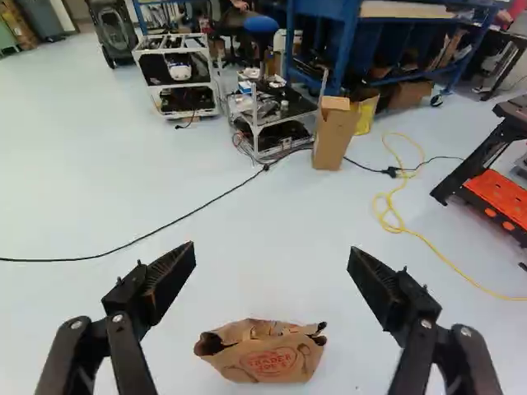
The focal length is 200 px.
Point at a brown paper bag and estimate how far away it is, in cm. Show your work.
Location: (251, 350)
Opposite edges: (194, 350), (322, 350)
Apparent size = 322 − 194 = 128 px
Real size ≈ 35.2 cm
Distance = focal length × real size / apparent size = 200 × 35.2 / 128 = 55.0 cm
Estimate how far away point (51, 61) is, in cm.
294.1
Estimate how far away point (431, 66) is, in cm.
176.5
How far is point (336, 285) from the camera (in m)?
0.95
